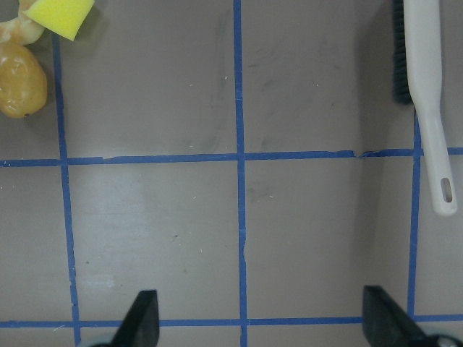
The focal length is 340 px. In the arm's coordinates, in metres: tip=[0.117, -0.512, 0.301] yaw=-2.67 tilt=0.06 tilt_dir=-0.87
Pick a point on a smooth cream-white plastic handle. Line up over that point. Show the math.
Smooth cream-white plastic handle: at (422, 14)
Where the gripper would land: (246, 205)
Error right in the picture ≈ 0.207 m
Error up in the picture ≈ 0.228 m
Picture right, in the arm's axes = (cos(yaw), sin(yaw)) = (cos(-2.67), sin(-2.67)) = (-0.891, -0.454)
Picture up, in the arm's axes = (-sin(yaw), cos(yaw)) = (0.454, -0.891)
Move = error right × picture right + error up × picture up = 0.207 × (-0.891, -0.454) + 0.228 × (0.454, -0.891) = (-0.081, -0.297) m
New position = tip + move = (0.117, -0.512) + (-0.081, -0.297) = (0.036, -0.809) m
Length of the move = √((-0.081)² + (-0.297)²) = 0.308 m
Already lined up (within 0.02 m)? 0.308 ≥ 0.02, so no
